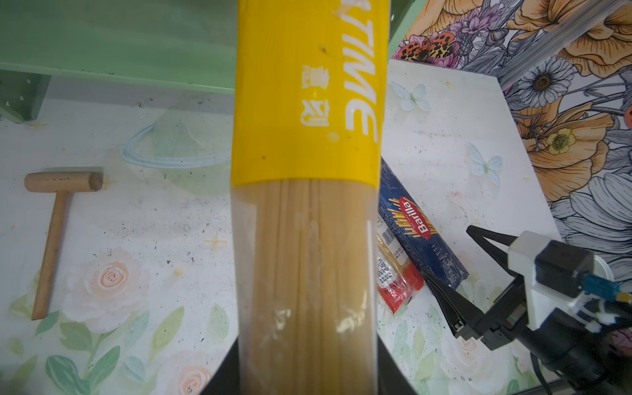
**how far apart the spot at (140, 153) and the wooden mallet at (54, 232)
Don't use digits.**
Fourteen centimetres.

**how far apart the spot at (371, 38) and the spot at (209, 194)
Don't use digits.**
Thirty-five centimetres.

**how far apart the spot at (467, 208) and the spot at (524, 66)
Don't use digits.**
Fifty centimetres.

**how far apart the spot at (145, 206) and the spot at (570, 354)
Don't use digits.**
Fifty-four centimetres.

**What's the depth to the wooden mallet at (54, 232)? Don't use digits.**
Thirty centimetres.

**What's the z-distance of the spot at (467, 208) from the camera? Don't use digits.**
Fifty centimetres.

